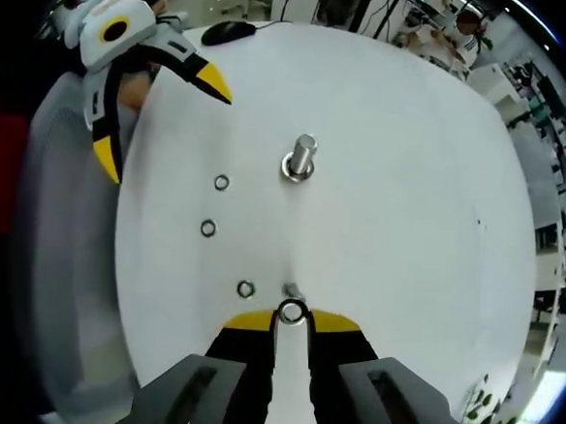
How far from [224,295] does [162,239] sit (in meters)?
0.10

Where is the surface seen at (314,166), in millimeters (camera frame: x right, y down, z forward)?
(38, -55, 241)

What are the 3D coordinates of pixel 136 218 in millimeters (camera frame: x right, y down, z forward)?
(-180, 6, 206)

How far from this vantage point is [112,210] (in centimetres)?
20.7

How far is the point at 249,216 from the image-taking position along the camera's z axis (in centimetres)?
22.0

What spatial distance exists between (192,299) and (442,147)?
0.46m

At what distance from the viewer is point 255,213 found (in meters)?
0.22

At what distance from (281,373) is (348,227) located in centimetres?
18.9

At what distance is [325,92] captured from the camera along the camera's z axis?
0.897ft

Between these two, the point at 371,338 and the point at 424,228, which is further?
the point at 424,228

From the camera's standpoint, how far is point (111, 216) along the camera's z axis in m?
0.20

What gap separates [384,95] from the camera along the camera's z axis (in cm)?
29.0

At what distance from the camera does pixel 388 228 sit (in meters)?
0.23

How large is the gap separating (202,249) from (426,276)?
0.29 meters

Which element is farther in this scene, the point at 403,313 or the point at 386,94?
the point at 386,94

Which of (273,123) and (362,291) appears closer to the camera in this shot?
(362,291)

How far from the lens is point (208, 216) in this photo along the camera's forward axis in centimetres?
21.6
